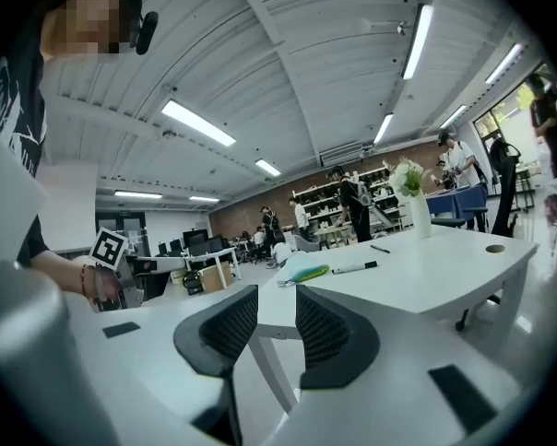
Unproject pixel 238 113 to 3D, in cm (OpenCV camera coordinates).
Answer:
(-64.9, -179.4, 187.6)

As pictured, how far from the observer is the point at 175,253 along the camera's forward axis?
10.545 ft

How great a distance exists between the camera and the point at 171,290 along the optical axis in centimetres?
289.3

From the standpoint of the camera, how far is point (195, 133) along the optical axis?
1.96 metres

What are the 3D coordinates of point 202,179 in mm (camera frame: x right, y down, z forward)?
(-2278, -1308, 3747)

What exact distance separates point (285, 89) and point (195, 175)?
3.07 metres

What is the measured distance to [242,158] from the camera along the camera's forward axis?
3328mm

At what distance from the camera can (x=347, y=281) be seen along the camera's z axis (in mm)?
367

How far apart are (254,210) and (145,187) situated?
3513mm

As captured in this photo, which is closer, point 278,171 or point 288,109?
point 288,109

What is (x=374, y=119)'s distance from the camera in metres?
2.58

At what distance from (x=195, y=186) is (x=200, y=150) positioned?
2.07 metres

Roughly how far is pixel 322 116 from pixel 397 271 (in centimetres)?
313.5

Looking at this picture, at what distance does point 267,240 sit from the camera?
4280 millimetres

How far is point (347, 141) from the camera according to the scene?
11.681 feet

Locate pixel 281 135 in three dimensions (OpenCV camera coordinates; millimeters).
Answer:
(82, -1946, 2804)

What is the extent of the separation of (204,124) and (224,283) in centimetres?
276.4

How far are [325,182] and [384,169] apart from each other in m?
1.89

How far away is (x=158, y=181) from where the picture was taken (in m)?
2.91

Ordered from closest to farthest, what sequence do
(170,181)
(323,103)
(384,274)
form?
1. (384,274)
2. (323,103)
3. (170,181)

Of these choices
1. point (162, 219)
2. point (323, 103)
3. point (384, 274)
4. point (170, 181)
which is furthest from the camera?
point (162, 219)

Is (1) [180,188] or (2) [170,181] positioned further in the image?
(1) [180,188]

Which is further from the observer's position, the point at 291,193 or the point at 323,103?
the point at 291,193
